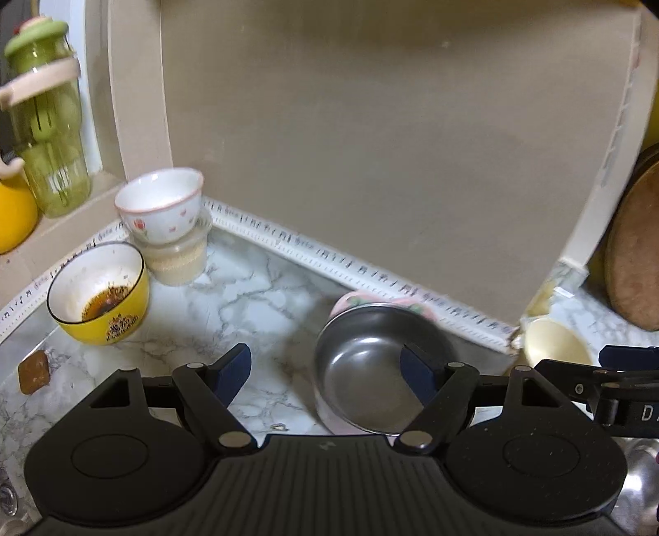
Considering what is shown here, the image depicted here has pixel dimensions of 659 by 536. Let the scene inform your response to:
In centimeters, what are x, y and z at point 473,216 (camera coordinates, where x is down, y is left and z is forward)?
(-4.6, -11.9, 22.7)

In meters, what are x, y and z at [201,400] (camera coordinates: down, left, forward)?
(0.035, 0.034, 0.074)

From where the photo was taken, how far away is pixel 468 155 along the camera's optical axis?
20.0cm

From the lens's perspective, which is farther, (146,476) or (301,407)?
(301,407)

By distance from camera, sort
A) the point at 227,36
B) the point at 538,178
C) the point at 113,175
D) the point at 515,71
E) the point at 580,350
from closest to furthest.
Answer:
the point at 515,71, the point at 538,178, the point at 227,36, the point at 580,350, the point at 113,175

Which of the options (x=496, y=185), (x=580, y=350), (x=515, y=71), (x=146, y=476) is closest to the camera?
(x=146, y=476)

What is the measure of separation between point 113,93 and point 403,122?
1.087 ft

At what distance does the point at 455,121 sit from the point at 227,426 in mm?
226

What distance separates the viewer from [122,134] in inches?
11.66

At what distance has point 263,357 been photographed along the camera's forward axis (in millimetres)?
307

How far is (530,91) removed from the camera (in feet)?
0.481

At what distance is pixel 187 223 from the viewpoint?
0.318 meters

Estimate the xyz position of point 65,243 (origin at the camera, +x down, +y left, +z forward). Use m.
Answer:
(-0.037, 0.322, 0.278)

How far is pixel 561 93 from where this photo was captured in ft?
0.438

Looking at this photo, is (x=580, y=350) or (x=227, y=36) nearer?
(x=227, y=36)

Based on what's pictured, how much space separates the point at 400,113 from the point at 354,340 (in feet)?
0.648

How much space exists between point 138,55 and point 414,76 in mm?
325

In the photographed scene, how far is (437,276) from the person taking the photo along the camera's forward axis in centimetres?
28.0

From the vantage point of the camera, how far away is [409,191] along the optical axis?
0.245m

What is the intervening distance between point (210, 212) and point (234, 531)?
15.76 inches

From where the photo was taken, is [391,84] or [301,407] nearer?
[391,84]

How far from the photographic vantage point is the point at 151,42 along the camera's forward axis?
0.256 meters

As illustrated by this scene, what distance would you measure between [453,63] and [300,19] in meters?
0.132
